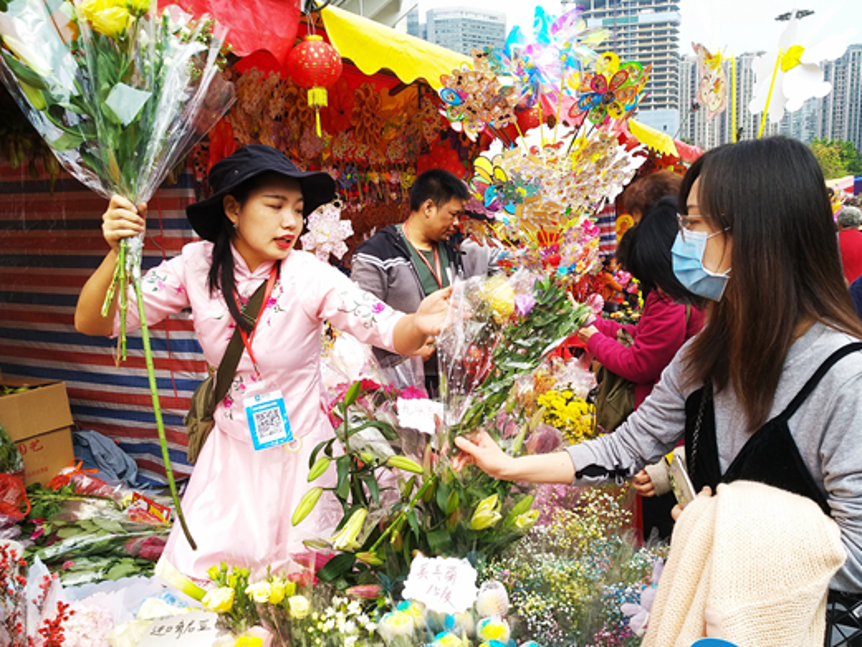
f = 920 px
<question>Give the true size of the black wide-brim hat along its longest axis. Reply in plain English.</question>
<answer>I'd put the black wide-brim hat at 0.30 metres.</answer>
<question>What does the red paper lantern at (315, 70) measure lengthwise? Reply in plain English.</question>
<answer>About 0.32 metres.</answer>
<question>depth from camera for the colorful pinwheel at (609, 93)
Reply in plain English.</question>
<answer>2.15 metres from the camera.</answer>
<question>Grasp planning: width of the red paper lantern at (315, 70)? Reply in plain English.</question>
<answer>Roughly 0.16 metres.</answer>
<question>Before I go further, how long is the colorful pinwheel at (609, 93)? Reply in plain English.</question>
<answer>0.20 metres, roughly.</answer>
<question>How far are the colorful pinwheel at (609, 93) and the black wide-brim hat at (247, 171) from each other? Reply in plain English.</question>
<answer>Close to 0.88 metres.</answer>
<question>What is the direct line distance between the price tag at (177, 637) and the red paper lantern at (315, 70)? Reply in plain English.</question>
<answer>Just about 2.06 metres.</answer>
